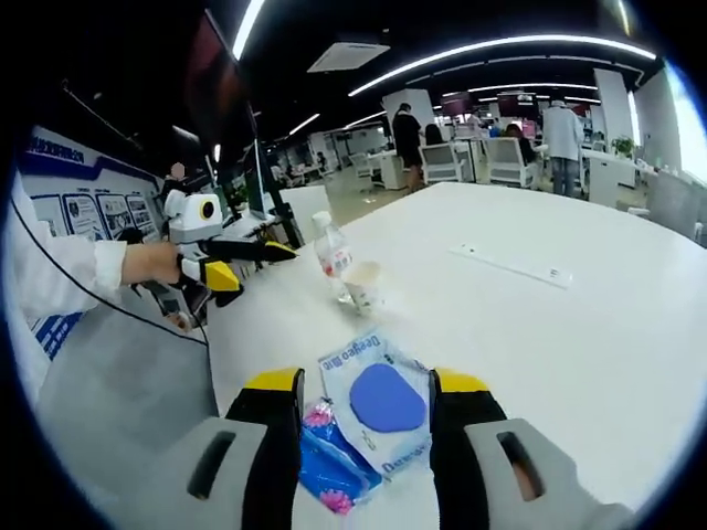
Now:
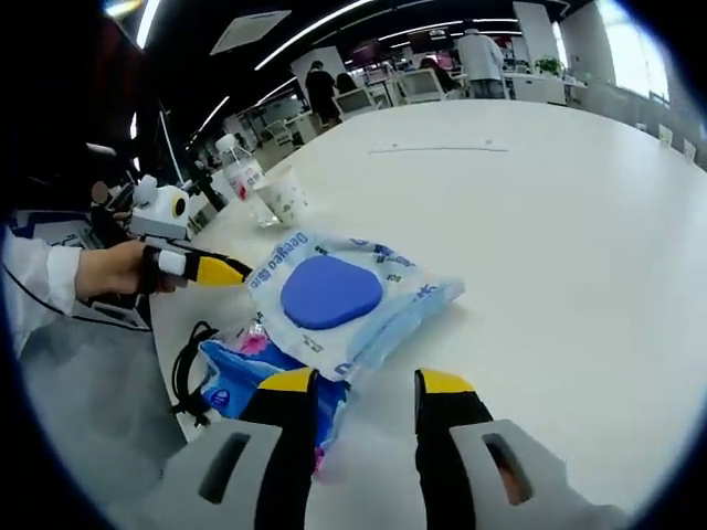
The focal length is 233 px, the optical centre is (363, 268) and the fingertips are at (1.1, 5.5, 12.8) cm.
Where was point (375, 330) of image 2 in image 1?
[414, 446]
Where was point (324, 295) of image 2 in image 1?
[384, 405]
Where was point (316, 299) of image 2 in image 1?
[377, 405]
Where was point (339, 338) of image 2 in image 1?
[389, 443]
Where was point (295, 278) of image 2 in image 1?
[364, 379]
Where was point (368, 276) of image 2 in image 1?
[418, 400]
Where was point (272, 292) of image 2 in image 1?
[342, 380]
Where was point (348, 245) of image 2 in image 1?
[411, 364]
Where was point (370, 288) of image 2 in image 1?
[418, 411]
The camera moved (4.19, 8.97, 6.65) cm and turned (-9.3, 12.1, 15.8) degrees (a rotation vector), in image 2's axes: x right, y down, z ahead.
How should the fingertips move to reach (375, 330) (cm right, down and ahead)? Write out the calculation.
Match in image 1: (414, 446)
Lens distortion: too large to triangulate
Depth by eye ≈ 14.3 cm
Right of the camera = (x - centre x) × depth / focal length = (375 - 363) × 14.3 / 233 = 0.7 cm
Down from the camera = (y - centre y) × depth / focal length = (330 - 268) × 14.3 / 233 = 3.8 cm
From the fingertips = (right, down, depth) - fingertips = (0.7, 3.8, 14.3) - (1.1, 5.5, 12.8) = (-0.4, -1.7, 1.5) cm
Is that point where the fingertips would close? no
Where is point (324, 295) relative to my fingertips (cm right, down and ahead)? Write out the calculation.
Match in image 1: (384, 405)
Lens distortion: too large to triangulate
Depth by eye ≈ 19.1 cm
Right of the camera = (x - centre x) × depth / focal length = (324 - 363) × 19.1 / 233 = -3.2 cm
Down from the camera = (y - centre y) × depth / focal length = (295 - 268) × 19.1 / 233 = 2.2 cm
From the fingertips = (right, down, depth) - fingertips = (-3.2, 2.2, 19.1) - (1.1, 5.5, 12.8) = (-4.3, -3.3, 6.3) cm
Is that point where the fingertips would close? no
